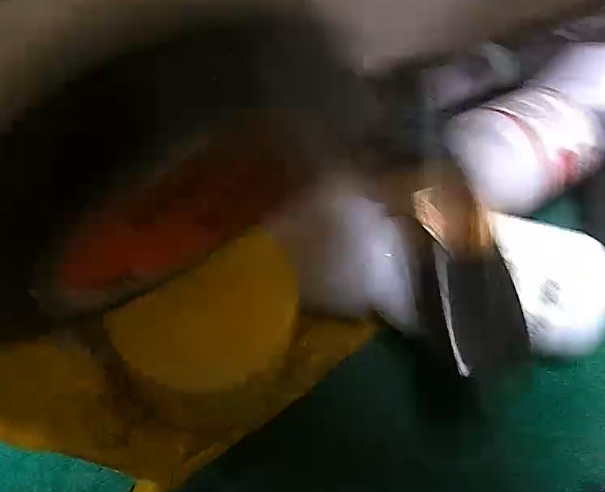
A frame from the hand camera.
What's the distance from my viewpoint to pixel (491, 398) (inches)? Just the number.

4.8

I need to know if pixel (589, 401) is closer than 1.9 inches to the camera. True or false?

False

Looking at this photo, what's the depth of pixel (366, 476) (inches)? Just the number.

4.4

Estimate the distance that separates pixel (596, 418) and pixel (585, 370). In inches, please. Just the number.

0.6

